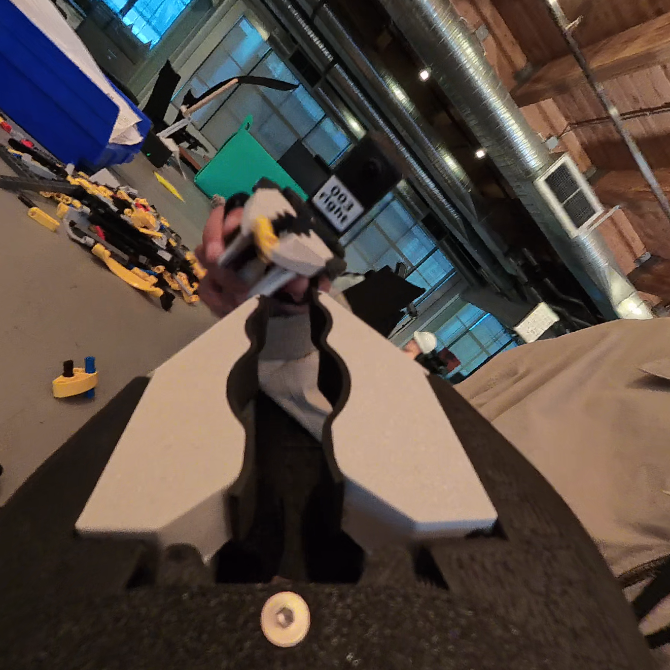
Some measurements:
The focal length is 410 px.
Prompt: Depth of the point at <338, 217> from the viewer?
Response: Around 0.354 m

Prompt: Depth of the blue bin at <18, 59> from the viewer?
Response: Around 0.425 m

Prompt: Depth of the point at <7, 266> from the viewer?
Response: Around 0.250 m

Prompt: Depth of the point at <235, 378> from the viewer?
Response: Around 0.094 m

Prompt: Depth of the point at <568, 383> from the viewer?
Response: Around 0.375 m

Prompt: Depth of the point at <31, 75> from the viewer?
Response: Around 0.434 m

